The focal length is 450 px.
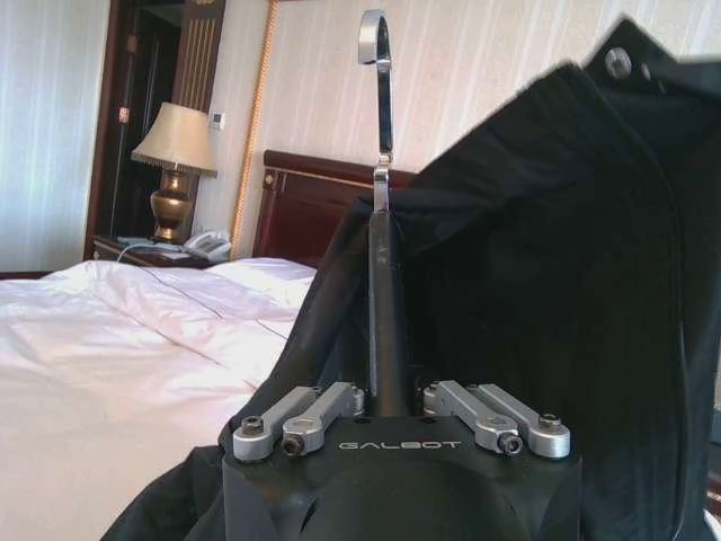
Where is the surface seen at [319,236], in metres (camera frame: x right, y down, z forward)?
(-0.214, -0.198, 2.153)

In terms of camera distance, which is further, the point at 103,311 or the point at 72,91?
the point at 72,91

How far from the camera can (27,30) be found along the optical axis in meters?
2.760

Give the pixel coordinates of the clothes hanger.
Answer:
[381, 102]

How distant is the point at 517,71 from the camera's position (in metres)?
1.708

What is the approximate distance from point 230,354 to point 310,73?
1685mm

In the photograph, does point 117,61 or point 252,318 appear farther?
point 117,61

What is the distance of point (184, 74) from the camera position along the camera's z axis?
2.673 m

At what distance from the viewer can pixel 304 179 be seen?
218.0 centimetres

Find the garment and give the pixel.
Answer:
(562,282)

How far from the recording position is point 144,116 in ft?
10.888

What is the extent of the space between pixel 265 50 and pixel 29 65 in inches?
66.28

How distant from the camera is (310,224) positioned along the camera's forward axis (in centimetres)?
217.8

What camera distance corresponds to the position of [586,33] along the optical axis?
1.587 m

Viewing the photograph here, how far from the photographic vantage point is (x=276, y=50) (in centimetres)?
231.7

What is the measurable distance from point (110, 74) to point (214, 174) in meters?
1.435

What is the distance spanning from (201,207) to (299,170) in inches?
32.36

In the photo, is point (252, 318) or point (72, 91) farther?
point (72, 91)

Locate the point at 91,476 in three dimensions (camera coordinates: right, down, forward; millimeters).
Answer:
(-367, 268, 593)
